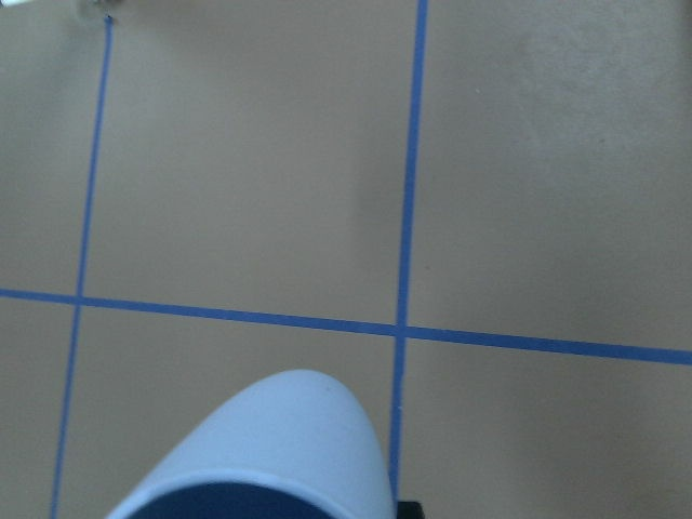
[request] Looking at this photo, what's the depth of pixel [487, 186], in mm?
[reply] It's roughly 443 mm from the lens.
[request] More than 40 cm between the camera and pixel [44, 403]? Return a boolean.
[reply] True
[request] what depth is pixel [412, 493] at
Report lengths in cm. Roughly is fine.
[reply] The camera is 43 cm from pixel [412, 493].
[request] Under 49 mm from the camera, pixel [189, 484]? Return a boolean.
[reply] False
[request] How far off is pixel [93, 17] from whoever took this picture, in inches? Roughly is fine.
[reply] Depth: 24 in.
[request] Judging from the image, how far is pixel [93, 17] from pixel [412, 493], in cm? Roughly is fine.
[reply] My estimate is 65 cm.
